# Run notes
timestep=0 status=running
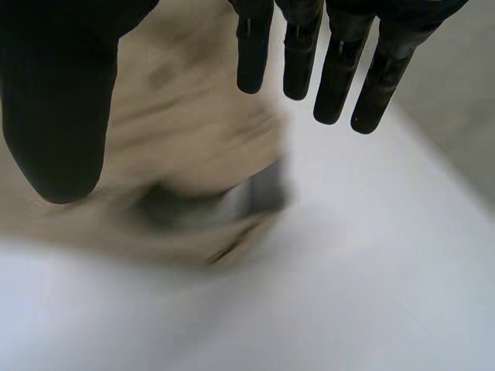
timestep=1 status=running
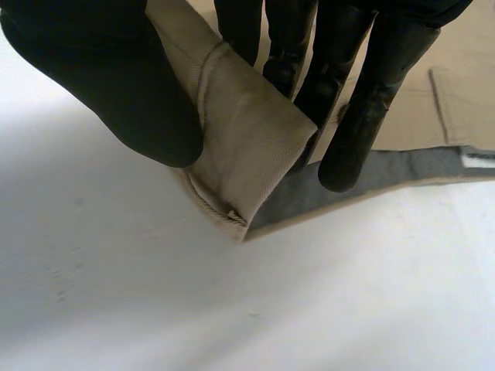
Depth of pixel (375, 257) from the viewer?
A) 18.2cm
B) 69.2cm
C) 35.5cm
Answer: A)
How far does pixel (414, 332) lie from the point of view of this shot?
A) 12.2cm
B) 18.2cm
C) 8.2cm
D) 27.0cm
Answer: B)
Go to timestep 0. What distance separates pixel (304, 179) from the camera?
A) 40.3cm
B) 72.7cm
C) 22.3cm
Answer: A)
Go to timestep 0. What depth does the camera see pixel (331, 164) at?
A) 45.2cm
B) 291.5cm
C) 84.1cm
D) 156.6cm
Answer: A)
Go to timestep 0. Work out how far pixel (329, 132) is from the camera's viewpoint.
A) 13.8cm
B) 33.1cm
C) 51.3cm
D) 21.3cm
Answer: C)
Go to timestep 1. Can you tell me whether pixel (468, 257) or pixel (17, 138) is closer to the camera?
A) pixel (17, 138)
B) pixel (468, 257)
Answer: A)
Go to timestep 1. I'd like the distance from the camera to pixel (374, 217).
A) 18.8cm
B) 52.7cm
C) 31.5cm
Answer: A)
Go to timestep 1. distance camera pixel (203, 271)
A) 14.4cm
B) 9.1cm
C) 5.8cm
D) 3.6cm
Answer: A)
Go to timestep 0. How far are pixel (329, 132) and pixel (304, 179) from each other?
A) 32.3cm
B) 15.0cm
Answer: B)
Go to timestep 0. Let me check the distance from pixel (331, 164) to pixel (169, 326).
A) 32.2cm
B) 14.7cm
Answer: A)
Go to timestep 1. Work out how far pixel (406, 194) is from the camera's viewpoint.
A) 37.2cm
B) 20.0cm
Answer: B)
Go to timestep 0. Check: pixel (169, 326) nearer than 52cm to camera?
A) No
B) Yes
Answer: B)
